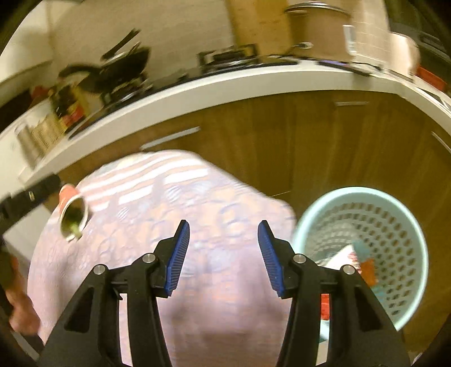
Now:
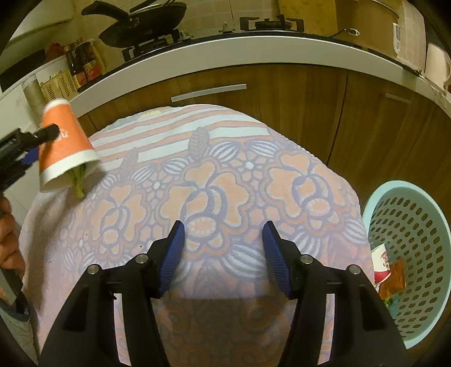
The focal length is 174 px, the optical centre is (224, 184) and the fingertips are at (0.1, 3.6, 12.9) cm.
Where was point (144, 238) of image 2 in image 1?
[126, 257]
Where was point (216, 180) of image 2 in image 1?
[167, 215]
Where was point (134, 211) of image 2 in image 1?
[119, 239]
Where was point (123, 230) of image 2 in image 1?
[113, 253]
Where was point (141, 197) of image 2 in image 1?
[123, 230]
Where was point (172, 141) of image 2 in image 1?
[142, 187]
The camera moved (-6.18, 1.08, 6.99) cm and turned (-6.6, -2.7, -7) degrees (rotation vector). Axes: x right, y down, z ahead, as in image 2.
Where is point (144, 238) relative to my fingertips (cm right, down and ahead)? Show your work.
In image 1: (126, 257)
Lens distortion: too large to triangulate
Depth ≈ 13.7 cm
Right of the camera ≈ -7.1 cm
Down from the camera ≈ 4.9 cm
From the fingertips = (right, down, depth) - fingertips = (-7.1, 4.9, 13.7) - (0.1, 3.6, 12.9) = (-7.2, 1.3, 0.8) cm
Would the fingertips close on that exact spot? no
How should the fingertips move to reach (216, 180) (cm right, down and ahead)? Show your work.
In image 1: (167, 215)
Lens distortion: too large to triangulate
Depth ≈ 15.9 cm
Right of the camera = (x - centre x) × depth / focal length = (216 - 224) × 15.9 / 174 = -0.7 cm
Down from the camera = (y - centre y) × depth / focal length = (180 - 184) × 15.9 / 174 = -0.4 cm
From the fingertips = (right, down, depth) - fingertips = (-0.7, -0.4, 15.9) - (0.1, 3.6, 12.9) = (-0.8, -4.0, 3.0) cm
Would the fingertips close on that exact spot? no
